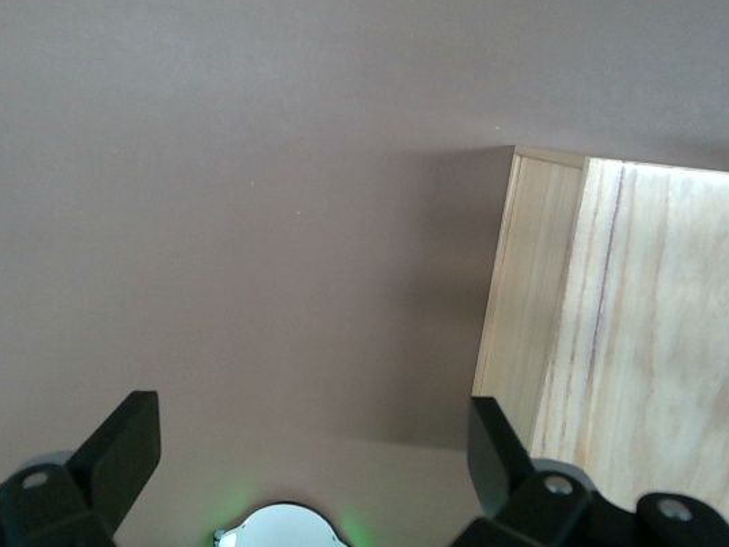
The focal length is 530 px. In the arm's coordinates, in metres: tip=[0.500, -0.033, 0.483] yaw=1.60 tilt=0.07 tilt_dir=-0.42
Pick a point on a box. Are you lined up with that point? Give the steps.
Box: pixel (657, 329)
Where the gripper would land: (352, 216)
Offset right in the image ≈ 0.265 m
Offset up in the image ≈ -0.075 m
Image right, in the arm's axes = (cos(yaw), sin(yaw)) = (cos(1.60), sin(1.60)) = (-0.029, 1.000)
Image up, in the arm's axes = (-sin(yaw), cos(yaw)) = (-1.000, -0.029)
Move = offset right × image right + offset up × image up = 0.265 × (-0.029, 1.000) + (-0.075) × (-1.000, -0.029) = (0.067, 0.267) m
Target = tip + move = (0.500, -0.033) + (0.067, 0.267) = (0.567, 0.234) m
Length of the move = √(0.067² + 0.267²) = 0.275 m
Lined up (within 0.02 m)? 0.275 ≥ 0.02, so no
